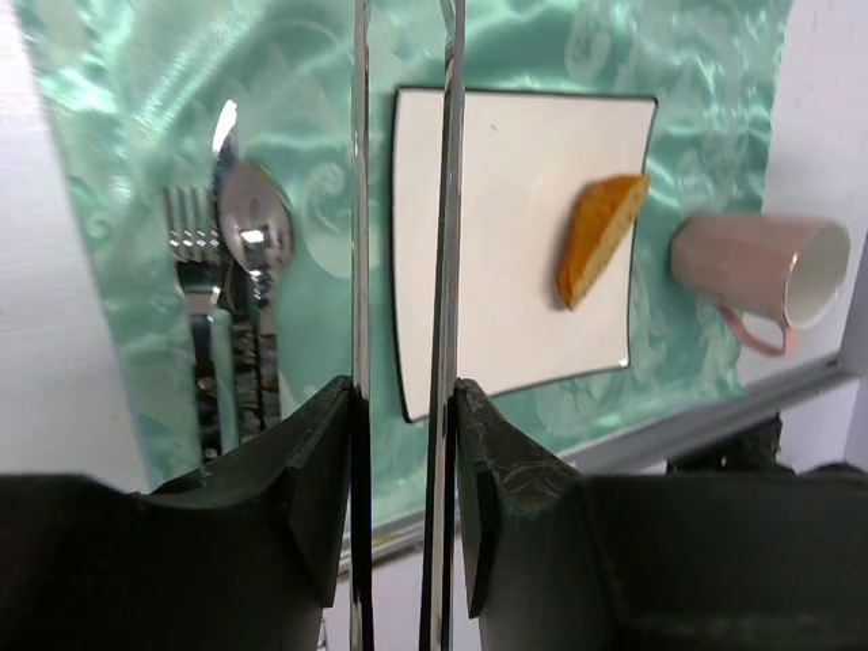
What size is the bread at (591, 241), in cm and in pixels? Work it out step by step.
Physical size ≈ 9.8 cm
Edge pixels: (563, 298), (625, 175)
Size in pixels = √((625 - 563)² + (298 - 175)²) = 138 px
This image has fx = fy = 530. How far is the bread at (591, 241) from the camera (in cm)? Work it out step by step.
Depth = focal length · physical size / size in pixels = 530 · 9.8 / 138 = 37.6 cm
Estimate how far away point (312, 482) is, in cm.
7.9
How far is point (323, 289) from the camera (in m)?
0.333
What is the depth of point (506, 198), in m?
0.365
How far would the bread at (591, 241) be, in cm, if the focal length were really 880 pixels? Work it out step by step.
Depth = focal length · physical size / size in pixels = 880 · 9.8 / 138 = 62.5 cm
